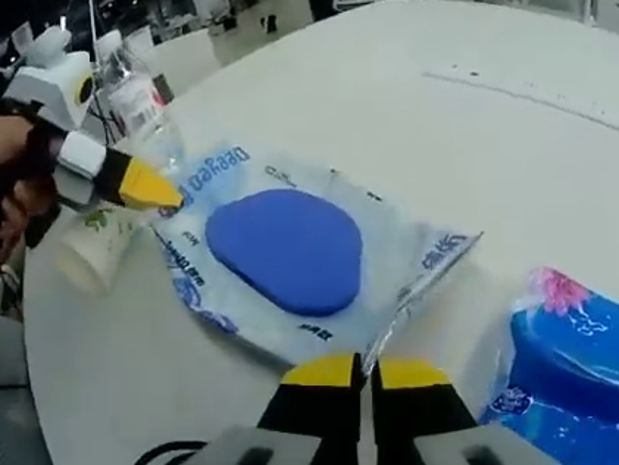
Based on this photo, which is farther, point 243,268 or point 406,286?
point 243,268

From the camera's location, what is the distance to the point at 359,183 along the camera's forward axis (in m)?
0.227

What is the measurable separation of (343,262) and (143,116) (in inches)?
10.51

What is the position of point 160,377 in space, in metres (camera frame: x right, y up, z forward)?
(-0.099, -0.092, 0.169)

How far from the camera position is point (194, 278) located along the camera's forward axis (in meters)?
0.192

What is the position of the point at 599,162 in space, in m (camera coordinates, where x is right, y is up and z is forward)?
(0.233, 0.057, 0.166)

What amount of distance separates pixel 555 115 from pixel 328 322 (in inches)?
11.21

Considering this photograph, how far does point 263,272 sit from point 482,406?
0.446 ft

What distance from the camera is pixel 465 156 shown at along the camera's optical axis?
213 millimetres

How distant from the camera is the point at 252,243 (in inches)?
7.54

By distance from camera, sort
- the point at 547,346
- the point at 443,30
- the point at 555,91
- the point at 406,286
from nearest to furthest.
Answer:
the point at 547,346
the point at 406,286
the point at 555,91
the point at 443,30

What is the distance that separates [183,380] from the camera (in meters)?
0.163

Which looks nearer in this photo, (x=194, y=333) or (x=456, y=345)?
(x=456, y=345)

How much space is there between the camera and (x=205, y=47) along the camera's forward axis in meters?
1.712

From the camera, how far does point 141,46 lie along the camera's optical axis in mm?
2174

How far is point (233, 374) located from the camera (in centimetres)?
15.8

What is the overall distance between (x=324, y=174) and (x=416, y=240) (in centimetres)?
8.5

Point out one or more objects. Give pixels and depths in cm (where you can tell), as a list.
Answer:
- table (552, 152): 18.9 cm
- tissue pack (610, 381)
- wet-wipe pack (309, 253): 17.8 cm
